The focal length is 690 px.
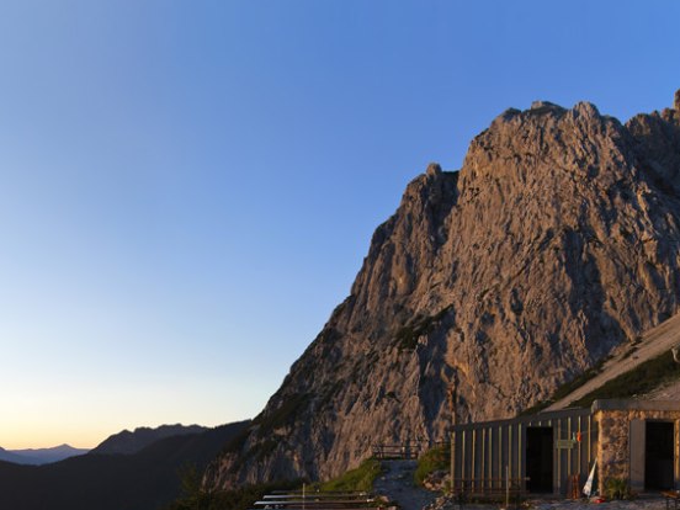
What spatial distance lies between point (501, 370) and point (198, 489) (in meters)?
39.6

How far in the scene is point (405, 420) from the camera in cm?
6367

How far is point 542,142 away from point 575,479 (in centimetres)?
6004

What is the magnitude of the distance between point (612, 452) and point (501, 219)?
57.5 meters

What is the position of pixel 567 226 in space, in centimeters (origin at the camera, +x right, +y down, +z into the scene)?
(2249, -283, 6769)

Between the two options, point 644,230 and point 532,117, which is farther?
point 532,117

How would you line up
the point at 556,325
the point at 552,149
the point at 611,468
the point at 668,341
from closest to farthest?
the point at 611,468 < the point at 668,341 < the point at 556,325 < the point at 552,149

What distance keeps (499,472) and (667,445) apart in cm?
510

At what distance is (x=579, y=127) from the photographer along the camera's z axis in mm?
72933

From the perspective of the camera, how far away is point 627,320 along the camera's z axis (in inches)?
2413

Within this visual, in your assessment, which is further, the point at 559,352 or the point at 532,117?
the point at 532,117

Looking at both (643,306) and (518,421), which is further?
(643,306)

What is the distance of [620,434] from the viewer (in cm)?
1896

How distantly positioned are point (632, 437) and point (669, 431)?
2369 millimetres

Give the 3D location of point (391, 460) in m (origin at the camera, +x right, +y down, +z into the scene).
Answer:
(2.67, 10.58, 35.45)

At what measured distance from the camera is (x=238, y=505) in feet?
76.5

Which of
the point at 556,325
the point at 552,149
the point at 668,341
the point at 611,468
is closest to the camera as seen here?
the point at 611,468

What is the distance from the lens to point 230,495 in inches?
1036

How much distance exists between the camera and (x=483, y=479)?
20.2 meters

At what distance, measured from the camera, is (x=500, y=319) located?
64.8 m

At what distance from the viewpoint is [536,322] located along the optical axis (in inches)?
2480

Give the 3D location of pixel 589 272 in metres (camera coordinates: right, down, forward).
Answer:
(23.48, 1.70, 64.24)

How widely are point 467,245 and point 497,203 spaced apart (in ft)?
18.7
